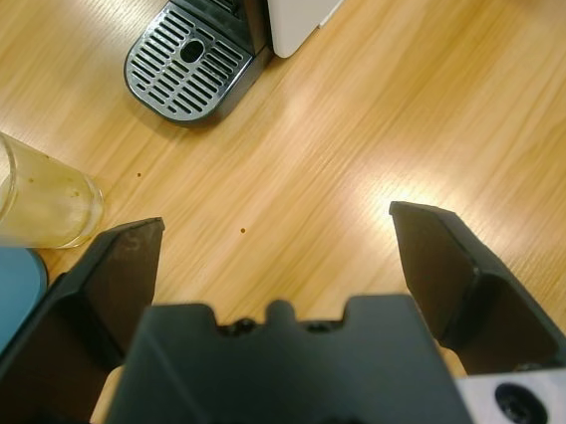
<question>Please determine how far apart pixel (348, 216) and pixel (314, 297) are. (Unit: m) Reply in plain English.</question>
<answer>They're about 0.067 meters apart.</answer>
<question>Please determine how far apart pixel (72, 7) and pixel (461, 82) are. (Unit: m) Reply in plain English.</question>
<answer>They're about 0.342 meters apart.</answer>
<question>Please determine how far apart pixel (248, 300) and pixel (177, 82) are. (Unit: m) Reply in plain English.</question>
<answer>They're about 0.173 meters apart.</answer>
<question>Pixel (177, 82) is less than 0.1 meters from camera, true? Return a boolean.</question>
<answer>false</answer>
<question>Distance from camera to pixel (348, 216): does it exceed 0.12 meters? Return a boolean.</question>
<answer>true</answer>
<question>checking depth order, pixel (72, 7) or pixel (439, 194) nearer the camera? Reply in plain English.</question>
<answer>Pixel (439, 194) is nearer.</answer>
